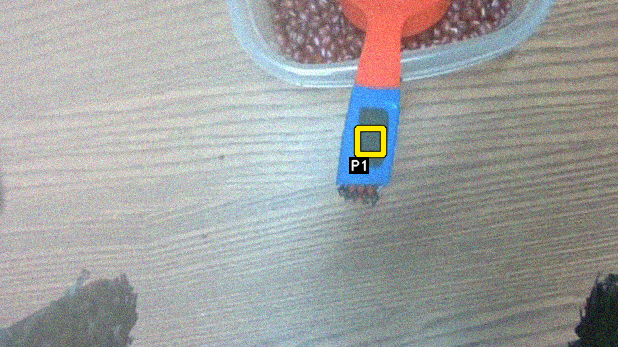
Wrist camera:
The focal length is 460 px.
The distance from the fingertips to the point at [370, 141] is 10.7 cm.
